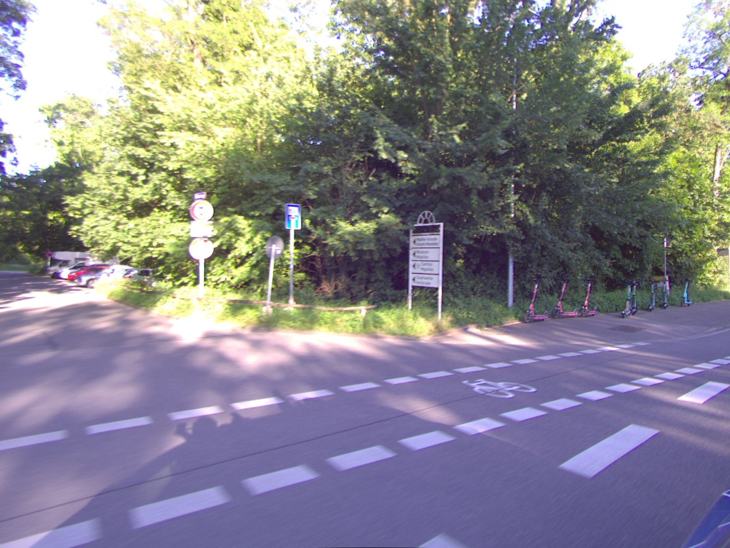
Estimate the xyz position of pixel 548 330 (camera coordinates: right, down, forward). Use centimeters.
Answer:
(459, 135, 1124)

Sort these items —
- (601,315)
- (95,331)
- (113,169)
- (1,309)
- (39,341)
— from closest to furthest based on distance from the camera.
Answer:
(39,341) → (95,331) → (601,315) → (1,309) → (113,169)

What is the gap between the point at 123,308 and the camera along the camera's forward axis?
16.1 metres

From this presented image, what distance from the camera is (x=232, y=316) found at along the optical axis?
1198 centimetres

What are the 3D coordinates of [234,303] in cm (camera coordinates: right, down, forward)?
(-358, 77, 1252)

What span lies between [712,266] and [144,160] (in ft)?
106

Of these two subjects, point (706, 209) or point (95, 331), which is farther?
point (706, 209)

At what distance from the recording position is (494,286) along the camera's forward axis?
14.1 m

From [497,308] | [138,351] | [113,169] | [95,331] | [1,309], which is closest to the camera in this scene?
[138,351]

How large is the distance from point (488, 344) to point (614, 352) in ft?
7.62

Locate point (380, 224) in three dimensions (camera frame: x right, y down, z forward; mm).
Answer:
(420, -1254, 11989)

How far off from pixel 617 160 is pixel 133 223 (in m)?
16.7

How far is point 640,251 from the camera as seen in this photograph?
67.6 ft

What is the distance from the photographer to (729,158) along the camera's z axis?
34.3m

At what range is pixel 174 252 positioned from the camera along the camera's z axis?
1558cm

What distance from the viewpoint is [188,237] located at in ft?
51.1

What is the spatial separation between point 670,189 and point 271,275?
56.4 ft

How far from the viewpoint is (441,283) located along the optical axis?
13.6 m

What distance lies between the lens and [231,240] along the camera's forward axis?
15.8 metres

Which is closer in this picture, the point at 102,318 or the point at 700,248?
the point at 102,318

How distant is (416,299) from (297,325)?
12.5ft

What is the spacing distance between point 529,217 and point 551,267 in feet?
16.9

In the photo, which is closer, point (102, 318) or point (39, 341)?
point (39, 341)
